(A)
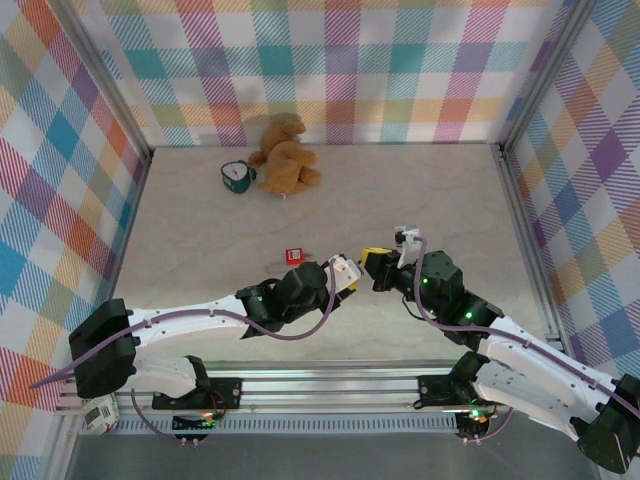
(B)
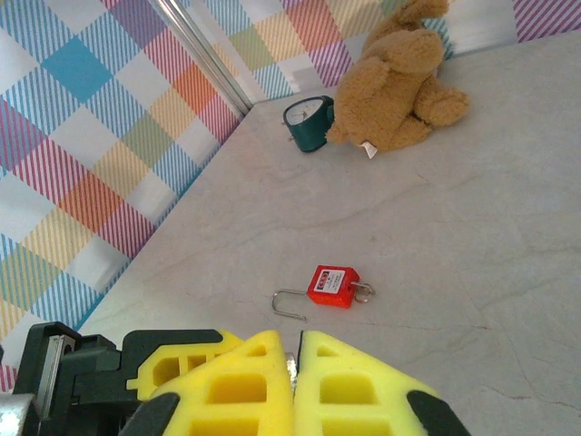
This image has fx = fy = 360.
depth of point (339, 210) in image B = 0.471 m
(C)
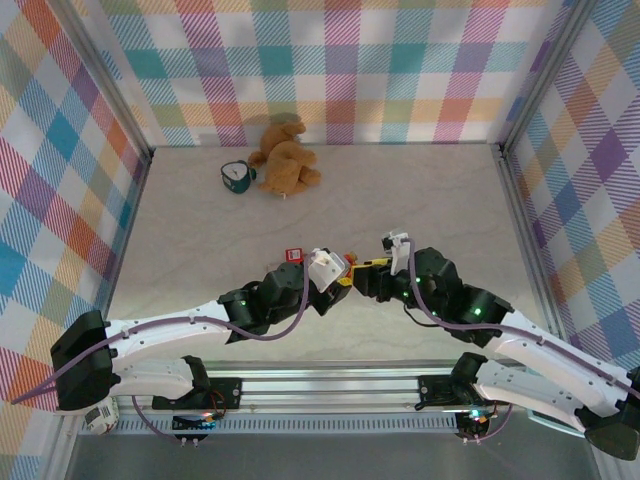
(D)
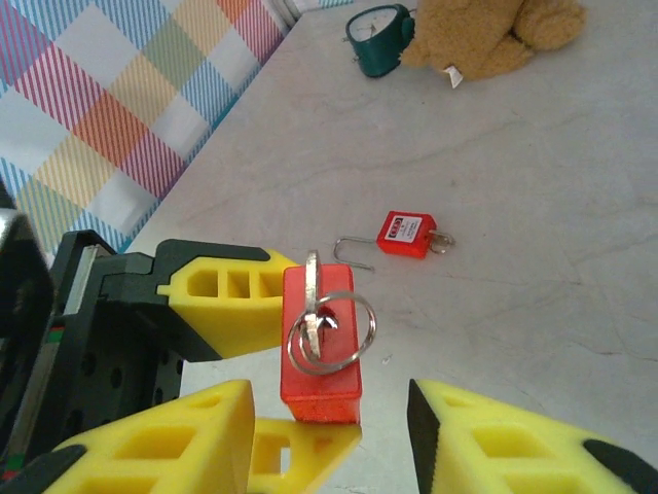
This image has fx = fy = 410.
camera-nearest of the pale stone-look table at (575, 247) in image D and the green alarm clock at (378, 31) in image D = The pale stone-look table
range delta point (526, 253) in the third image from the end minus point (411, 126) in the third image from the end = -0.158 m
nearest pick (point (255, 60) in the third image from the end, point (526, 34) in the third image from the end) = Point (526, 34) in the third image from the end
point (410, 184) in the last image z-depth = 0.433 m
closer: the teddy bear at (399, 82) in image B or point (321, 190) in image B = The teddy bear at (399, 82) in image B
